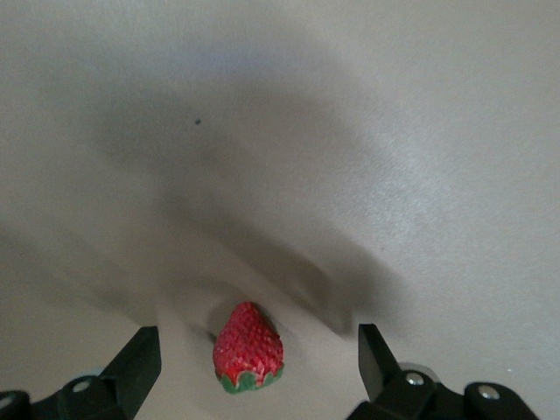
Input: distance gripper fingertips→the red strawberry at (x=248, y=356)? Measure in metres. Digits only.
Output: 0.024
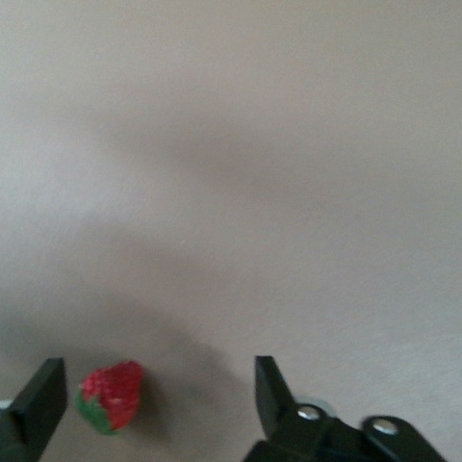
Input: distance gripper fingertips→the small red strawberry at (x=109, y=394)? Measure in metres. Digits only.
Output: 0.036
